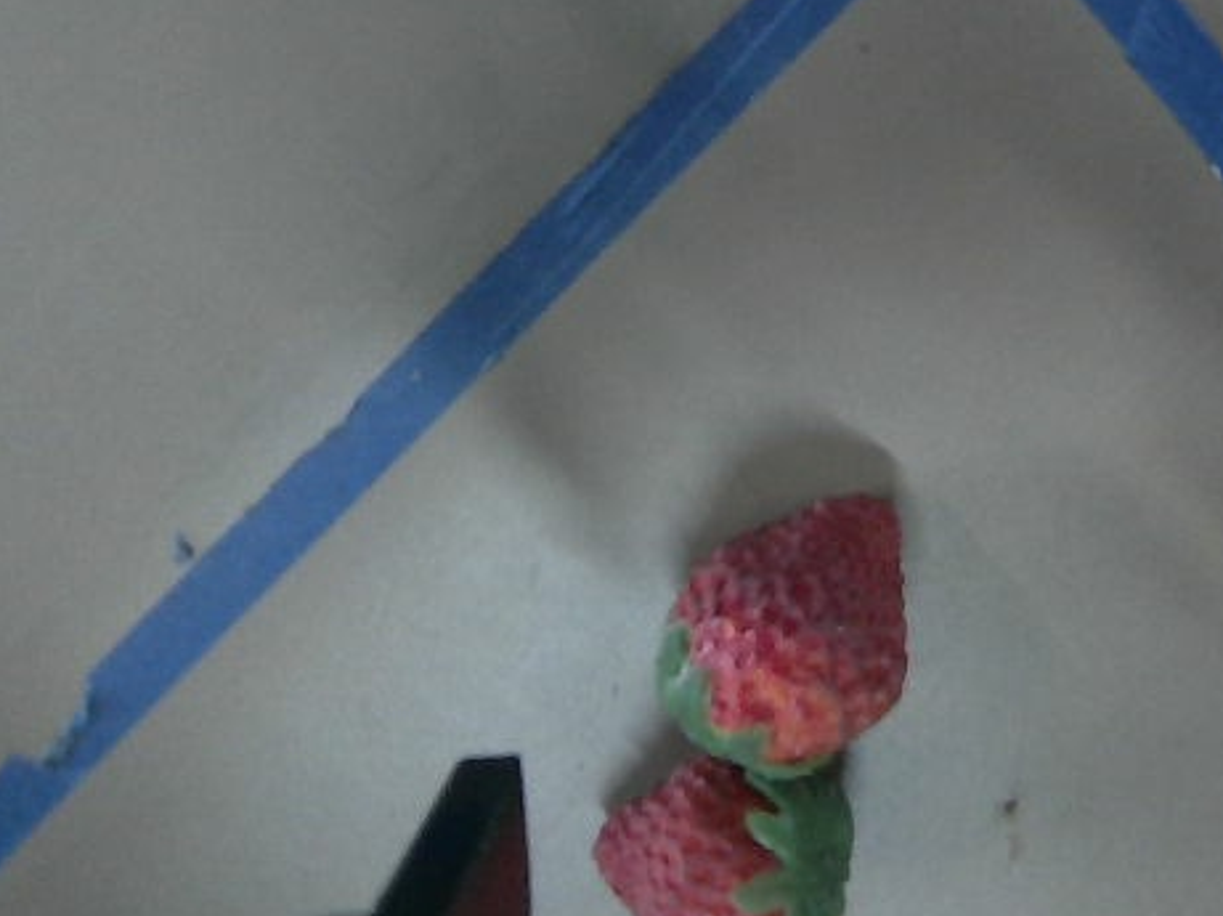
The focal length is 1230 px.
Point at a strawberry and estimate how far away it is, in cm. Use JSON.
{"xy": [728, 861], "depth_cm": 16.4}
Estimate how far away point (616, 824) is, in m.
0.18
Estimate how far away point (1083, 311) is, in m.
0.18
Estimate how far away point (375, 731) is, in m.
0.18
